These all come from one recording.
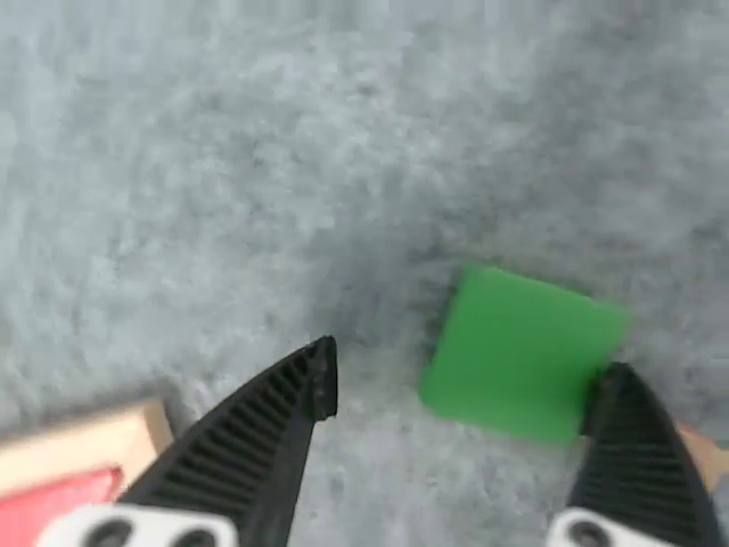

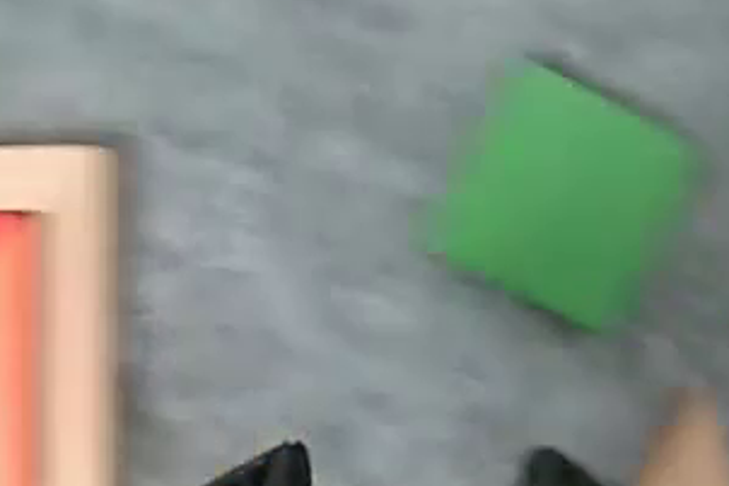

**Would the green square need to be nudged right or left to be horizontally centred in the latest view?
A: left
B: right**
A: left

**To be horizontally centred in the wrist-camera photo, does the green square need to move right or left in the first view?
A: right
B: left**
B: left

